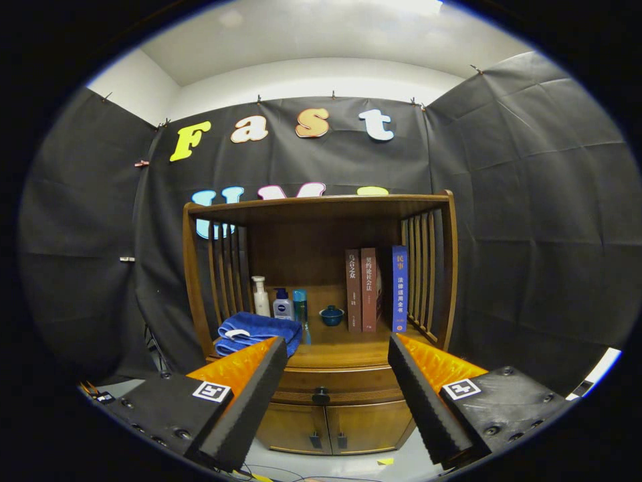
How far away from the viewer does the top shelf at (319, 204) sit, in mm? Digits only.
413
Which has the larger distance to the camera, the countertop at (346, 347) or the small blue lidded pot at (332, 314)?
small blue lidded pot
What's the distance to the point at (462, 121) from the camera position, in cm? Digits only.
86.5
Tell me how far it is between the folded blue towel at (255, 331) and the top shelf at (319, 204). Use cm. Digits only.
35.6
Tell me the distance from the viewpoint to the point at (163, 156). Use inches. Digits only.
44.9
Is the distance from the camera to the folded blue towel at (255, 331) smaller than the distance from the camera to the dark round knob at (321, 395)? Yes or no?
no
